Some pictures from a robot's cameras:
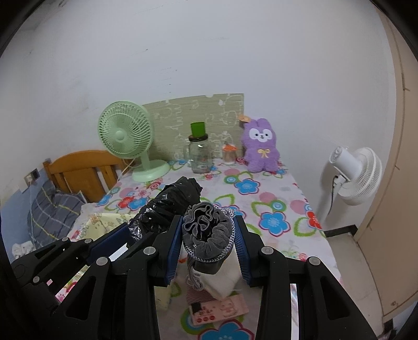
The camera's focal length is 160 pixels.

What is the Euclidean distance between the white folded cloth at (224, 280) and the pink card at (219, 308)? They're about 0.054 m apart.
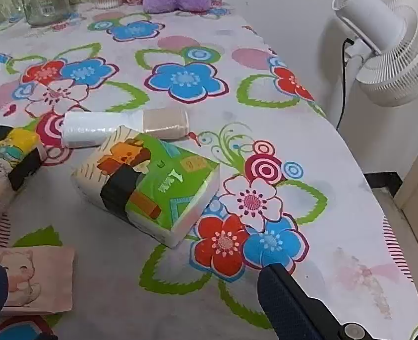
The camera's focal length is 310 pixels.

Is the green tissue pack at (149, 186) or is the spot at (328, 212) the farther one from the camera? Probably the spot at (328, 212).
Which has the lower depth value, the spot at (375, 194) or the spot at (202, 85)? the spot at (202, 85)
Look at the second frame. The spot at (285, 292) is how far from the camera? Roughly 0.095 m from the viewpoint.
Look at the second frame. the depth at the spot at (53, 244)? The spot at (53, 244) sits about 0.151 m away.
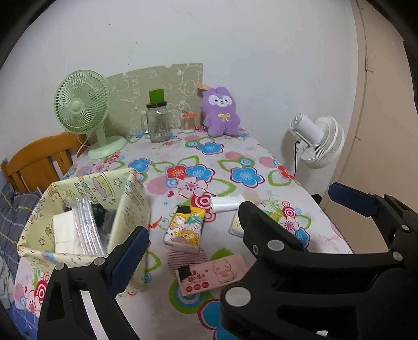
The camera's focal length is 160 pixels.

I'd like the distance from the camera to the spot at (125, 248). That's 0.078 m.
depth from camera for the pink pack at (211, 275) 0.181 m or so.
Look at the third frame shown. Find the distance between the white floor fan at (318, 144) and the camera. Estimated at 0.601 m.
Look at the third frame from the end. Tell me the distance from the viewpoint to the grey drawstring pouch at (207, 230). Close to 0.101 m.
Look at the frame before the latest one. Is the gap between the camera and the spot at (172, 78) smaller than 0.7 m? Yep
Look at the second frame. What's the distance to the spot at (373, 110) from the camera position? Around 0.913 m.
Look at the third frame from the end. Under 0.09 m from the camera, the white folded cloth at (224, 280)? Nope
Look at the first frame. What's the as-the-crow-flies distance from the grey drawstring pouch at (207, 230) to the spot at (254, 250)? ~0.035 m
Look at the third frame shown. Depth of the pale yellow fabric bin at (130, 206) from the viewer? 0.177 m.
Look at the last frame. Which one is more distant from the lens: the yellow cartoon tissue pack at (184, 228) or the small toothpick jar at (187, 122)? The small toothpick jar is the farther one.
